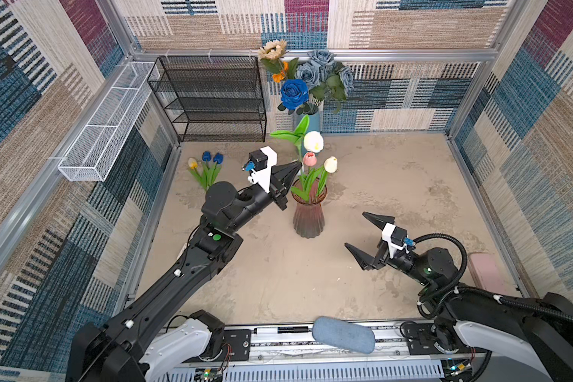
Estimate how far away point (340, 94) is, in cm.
90.3
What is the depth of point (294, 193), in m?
0.80
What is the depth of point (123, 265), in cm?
89.8
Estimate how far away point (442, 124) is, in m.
1.27
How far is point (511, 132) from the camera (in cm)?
93.4
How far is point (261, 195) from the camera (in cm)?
60.5
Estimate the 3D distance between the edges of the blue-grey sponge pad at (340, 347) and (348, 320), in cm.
6.4
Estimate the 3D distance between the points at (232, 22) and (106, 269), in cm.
81.3
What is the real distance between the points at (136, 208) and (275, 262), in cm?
50.3
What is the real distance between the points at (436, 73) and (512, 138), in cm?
34.5
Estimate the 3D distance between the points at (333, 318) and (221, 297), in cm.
31.9
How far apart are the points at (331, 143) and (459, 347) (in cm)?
78.5
